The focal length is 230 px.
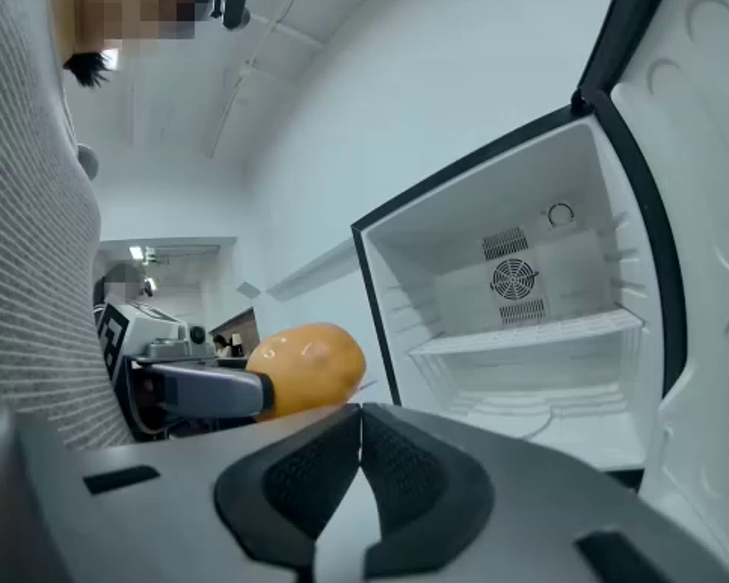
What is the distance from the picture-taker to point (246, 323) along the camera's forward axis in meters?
2.736

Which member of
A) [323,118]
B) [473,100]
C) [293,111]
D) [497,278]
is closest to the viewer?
[497,278]

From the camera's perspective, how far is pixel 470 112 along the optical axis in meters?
0.702

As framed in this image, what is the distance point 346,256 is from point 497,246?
1.028 meters

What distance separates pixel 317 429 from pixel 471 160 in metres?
0.325

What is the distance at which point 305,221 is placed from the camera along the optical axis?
60.22 inches

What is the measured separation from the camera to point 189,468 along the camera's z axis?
0.038 metres

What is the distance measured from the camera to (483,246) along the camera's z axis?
1.485 ft

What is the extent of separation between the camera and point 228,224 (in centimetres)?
203.8

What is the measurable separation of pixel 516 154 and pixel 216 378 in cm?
36.7

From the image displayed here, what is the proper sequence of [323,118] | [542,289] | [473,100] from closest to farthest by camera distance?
[542,289]
[473,100]
[323,118]

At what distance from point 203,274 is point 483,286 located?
15.720 feet

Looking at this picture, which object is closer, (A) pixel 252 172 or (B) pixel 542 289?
(B) pixel 542 289

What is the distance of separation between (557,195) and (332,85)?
1.593 meters

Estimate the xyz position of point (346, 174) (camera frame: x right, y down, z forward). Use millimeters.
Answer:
(-99, -666, 1216)

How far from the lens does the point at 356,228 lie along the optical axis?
1.367 ft

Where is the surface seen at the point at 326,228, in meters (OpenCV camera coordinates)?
(-0.233, -0.390, 1.379)

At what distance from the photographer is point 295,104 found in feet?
5.001

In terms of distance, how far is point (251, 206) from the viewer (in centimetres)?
219.4

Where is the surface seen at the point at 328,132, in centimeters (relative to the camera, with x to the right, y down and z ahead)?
(-22.5, -102.3, 128.6)

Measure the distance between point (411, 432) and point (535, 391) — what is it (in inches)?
19.20

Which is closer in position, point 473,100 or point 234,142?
point 473,100

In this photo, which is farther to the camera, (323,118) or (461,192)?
(323,118)
